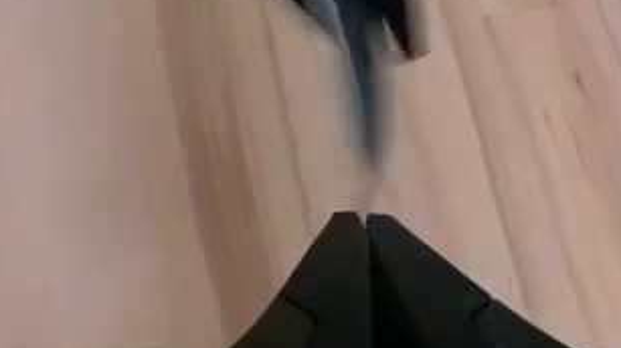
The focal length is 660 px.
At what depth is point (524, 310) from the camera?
314 millimetres

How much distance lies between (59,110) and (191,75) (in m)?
0.061

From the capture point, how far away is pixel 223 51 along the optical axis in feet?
1.026

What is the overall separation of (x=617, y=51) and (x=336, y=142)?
6.78 inches

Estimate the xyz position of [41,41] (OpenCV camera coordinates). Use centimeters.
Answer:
(-12.4, -6.1, 29.8)

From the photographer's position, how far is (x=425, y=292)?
0.078 m

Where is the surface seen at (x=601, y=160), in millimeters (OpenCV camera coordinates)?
(152, -7, 340)

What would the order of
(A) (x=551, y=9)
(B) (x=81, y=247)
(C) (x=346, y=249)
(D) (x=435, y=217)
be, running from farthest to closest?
(A) (x=551, y=9) > (D) (x=435, y=217) > (B) (x=81, y=247) > (C) (x=346, y=249)

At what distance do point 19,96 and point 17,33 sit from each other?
0.030 m

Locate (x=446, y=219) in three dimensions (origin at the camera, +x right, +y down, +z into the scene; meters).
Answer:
(0.065, 0.021, 0.316)

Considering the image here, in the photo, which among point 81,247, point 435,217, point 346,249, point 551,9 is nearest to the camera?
point 346,249

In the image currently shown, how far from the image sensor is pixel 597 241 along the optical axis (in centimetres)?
32.9

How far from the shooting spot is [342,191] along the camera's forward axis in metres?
0.310

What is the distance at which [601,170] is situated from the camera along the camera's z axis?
1.111 feet

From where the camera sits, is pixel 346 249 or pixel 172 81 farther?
pixel 172 81

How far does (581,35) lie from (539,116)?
0.058 m

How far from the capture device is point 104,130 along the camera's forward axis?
11.58 inches

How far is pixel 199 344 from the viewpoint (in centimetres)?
28.3

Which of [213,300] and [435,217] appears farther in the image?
[435,217]

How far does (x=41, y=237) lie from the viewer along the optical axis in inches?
11.03

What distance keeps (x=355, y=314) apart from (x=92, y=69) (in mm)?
258

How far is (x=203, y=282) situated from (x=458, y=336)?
23.2 centimetres

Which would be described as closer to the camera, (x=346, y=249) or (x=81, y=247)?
(x=346, y=249)
